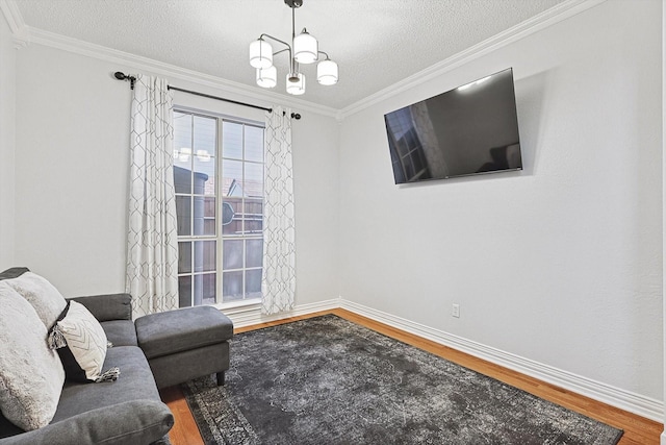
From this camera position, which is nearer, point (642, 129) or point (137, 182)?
point (642, 129)

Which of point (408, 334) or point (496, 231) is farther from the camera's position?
point (408, 334)

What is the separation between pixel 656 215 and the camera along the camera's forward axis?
201cm

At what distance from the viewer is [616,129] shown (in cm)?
217

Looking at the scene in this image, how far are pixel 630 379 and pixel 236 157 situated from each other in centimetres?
395

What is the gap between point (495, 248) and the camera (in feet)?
9.33

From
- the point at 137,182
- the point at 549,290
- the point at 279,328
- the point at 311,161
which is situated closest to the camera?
the point at 549,290

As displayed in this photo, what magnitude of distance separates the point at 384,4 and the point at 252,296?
3.29m

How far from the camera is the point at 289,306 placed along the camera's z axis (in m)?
4.08

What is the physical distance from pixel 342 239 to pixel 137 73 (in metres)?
3.00

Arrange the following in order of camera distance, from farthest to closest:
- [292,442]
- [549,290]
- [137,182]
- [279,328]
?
1. [279,328]
2. [137,182]
3. [549,290]
4. [292,442]

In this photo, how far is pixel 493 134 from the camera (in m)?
2.69

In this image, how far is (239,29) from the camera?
265 cm

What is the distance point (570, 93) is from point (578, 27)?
45 cm

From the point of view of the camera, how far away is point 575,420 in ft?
6.55

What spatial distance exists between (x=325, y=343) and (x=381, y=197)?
5.93ft

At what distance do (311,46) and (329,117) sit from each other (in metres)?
2.58

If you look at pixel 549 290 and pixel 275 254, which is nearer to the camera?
pixel 549 290

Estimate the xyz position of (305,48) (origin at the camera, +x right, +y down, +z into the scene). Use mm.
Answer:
(-166, -1048, 1979)

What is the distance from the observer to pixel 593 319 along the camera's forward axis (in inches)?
89.4

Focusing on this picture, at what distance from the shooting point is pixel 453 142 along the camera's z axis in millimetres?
2994

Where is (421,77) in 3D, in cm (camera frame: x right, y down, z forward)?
(94, -152, 345)

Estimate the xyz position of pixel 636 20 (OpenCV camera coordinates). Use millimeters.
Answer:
(1927, -1282, 2086)
